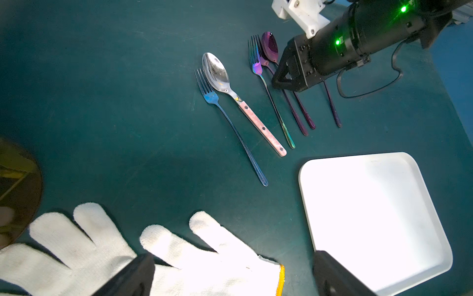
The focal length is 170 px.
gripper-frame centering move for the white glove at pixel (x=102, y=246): Left 151 millimetres, down 83 millimetres.
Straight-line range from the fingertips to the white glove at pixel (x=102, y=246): 185 millimetres.
